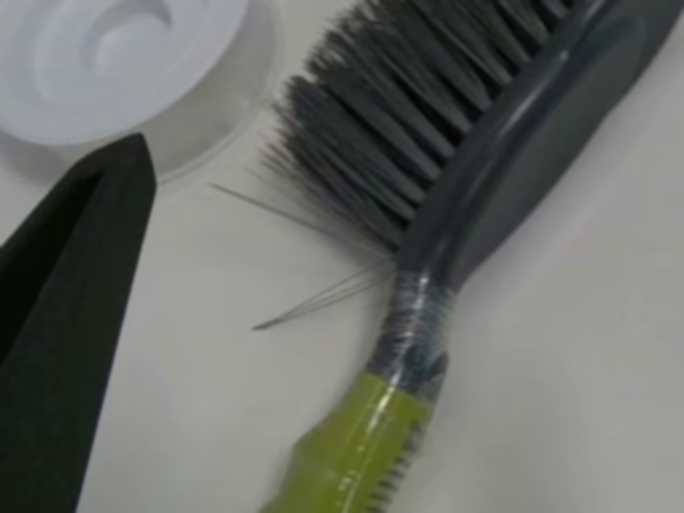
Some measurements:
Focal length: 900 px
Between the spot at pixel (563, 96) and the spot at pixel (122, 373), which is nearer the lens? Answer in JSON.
{"value": "spot at pixel (563, 96)"}

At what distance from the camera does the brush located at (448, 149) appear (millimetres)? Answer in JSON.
{"value_mm": 242}

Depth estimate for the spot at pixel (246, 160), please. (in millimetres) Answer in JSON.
{"value_mm": 312}

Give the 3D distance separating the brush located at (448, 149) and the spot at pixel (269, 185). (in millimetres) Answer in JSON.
{"value_mm": 82}

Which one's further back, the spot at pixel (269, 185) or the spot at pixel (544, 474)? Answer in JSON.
{"value": "spot at pixel (269, 185)"}

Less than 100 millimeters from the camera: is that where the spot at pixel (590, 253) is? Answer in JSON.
{"value": false}

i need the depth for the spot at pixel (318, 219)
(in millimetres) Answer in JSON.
{"value_mm": 291}

